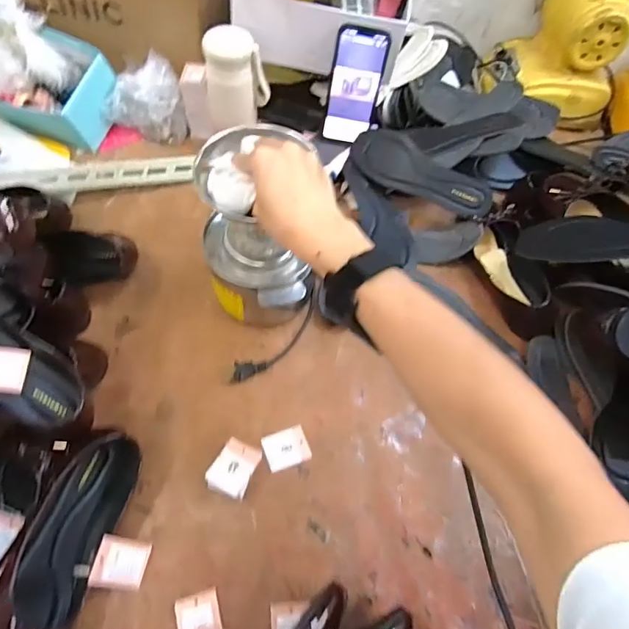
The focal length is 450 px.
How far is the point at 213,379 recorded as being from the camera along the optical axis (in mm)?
563

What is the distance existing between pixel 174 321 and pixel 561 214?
0.54m

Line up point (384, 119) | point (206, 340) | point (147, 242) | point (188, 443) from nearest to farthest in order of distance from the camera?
point (188, 443), point (206, 340), point (147, 242), point (384, 119)

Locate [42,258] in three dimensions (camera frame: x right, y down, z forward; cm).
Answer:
(-32.0, -6.4, 52.5)

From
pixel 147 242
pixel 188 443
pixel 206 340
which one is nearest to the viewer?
pixel 188 443

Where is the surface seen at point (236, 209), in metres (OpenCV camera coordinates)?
(-0.075, -0.099, 0.432)

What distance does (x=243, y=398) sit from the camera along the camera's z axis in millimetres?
554

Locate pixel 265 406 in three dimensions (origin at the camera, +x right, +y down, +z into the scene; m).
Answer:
(-0.061, 0.114, 0.551)

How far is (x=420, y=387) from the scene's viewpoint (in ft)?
1.02

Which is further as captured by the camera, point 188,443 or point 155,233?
point 155,233

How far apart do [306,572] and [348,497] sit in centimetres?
8.8

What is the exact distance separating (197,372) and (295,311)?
15.0 centimetres

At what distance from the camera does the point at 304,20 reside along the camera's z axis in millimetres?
665

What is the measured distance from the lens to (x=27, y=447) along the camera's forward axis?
1.502ft

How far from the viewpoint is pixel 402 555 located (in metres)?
0.47

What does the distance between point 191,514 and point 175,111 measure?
61.0cm

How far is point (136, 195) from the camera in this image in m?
0.71

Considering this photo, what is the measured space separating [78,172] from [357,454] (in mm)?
566

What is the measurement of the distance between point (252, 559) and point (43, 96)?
0.77m

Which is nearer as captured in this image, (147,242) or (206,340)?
(206,340)

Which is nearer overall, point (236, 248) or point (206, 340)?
point (236, 248)

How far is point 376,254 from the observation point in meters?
0.67

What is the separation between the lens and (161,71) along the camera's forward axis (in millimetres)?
712
